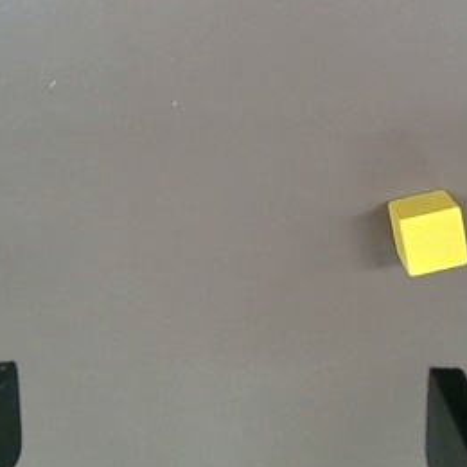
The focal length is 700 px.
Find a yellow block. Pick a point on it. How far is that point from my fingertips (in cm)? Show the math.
Where the fingertips would meet: pixel (229, 385), depth ≈ 16.4 cm
Yellow block: pixel (428, 229), depth ≈ 54.6 cm
Ahead = object depth - fingertip depth = 54.6 - 16.4 = 38.2 cm
Right of the fingertips ≈ 13.1 cm
Down from the fingertips ≈ 1.6 cm
Distance = sqrt(ahead^2 + right^2 + down^2) = sqrt(38.2^2 + 13.1^2 + 1.6^2) = 40.4 cm
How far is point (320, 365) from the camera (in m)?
0.622
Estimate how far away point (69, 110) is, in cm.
56.7
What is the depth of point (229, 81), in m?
0.565
